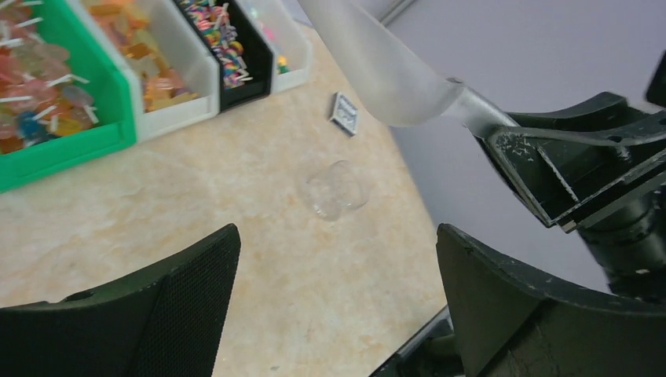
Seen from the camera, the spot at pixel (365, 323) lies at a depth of 52.3 centimeters.
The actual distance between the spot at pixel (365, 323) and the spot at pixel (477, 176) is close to 47.2 centimeters.
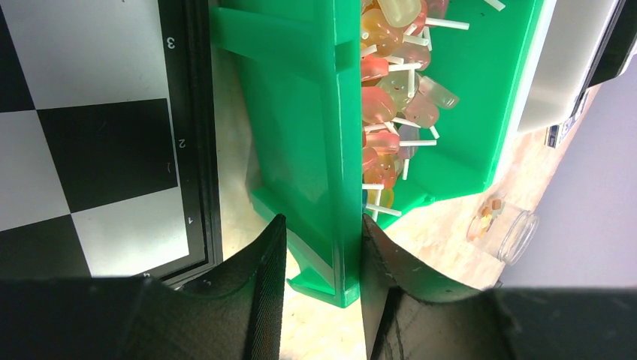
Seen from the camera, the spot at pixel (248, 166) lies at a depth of 16.9 centimeters.
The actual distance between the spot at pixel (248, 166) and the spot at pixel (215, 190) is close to 3.4 centimeters.
